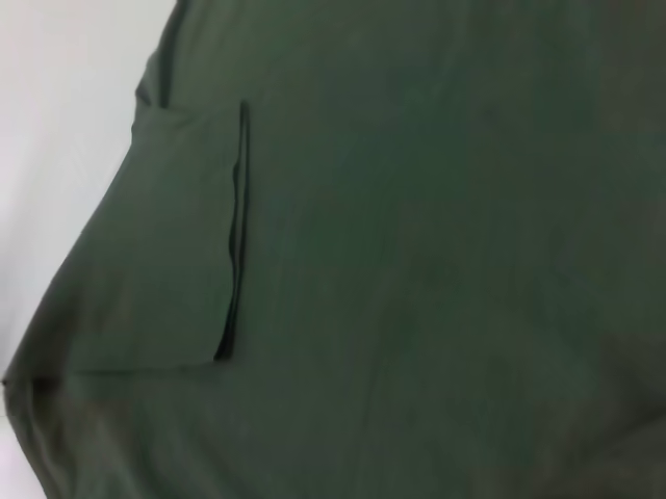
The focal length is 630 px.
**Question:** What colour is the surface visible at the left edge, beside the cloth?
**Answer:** The surface beside the cloth is white or pale grey.

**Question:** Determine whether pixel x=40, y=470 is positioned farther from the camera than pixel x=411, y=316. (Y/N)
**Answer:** Y.

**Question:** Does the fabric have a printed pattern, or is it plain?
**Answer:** Plain, no print

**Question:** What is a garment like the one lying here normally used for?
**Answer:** Wearing as clothing

